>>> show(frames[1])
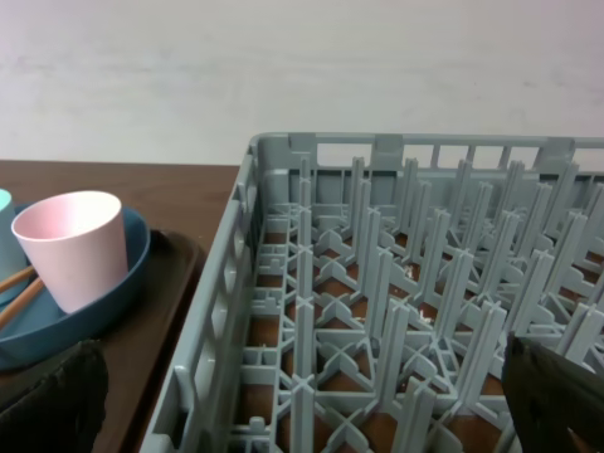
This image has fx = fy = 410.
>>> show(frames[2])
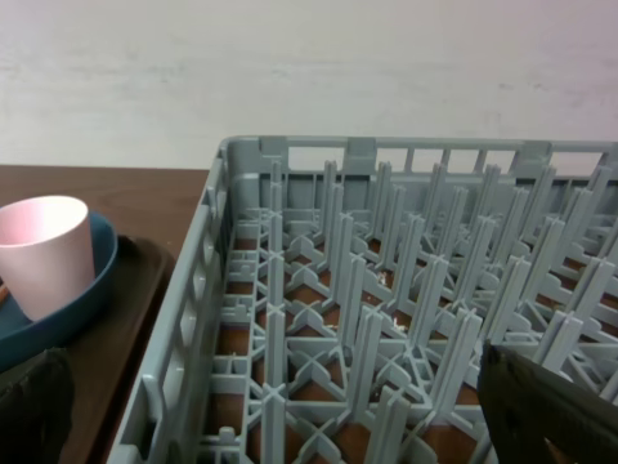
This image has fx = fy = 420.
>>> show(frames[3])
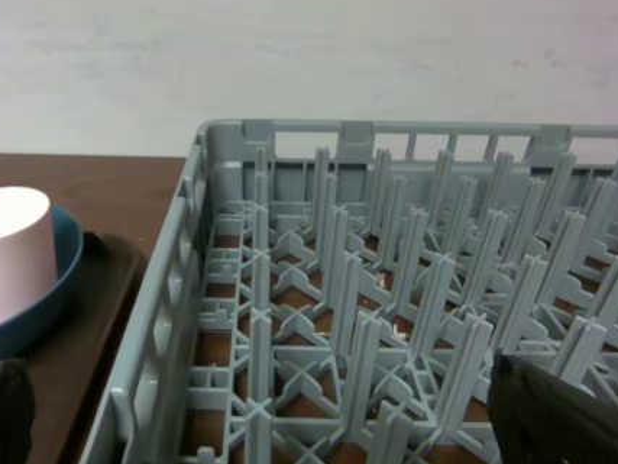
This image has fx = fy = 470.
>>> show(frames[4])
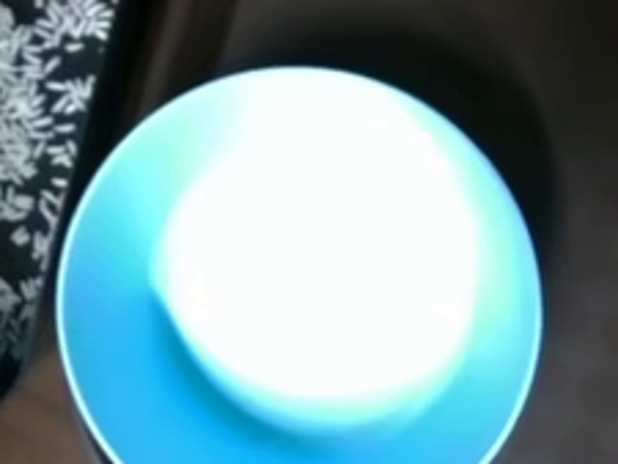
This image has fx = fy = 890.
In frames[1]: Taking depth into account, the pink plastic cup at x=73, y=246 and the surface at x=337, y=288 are 211 millimeters apart.
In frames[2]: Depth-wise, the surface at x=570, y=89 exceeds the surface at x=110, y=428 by 317 millimeters.
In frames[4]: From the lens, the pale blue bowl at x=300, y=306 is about 264 millimeters away.
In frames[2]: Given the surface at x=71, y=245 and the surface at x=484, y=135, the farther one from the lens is the surface at x=484, y=135.
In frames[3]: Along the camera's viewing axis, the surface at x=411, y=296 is 368 millimeters out.
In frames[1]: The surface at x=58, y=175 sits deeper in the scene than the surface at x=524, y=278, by 277 millimeters.
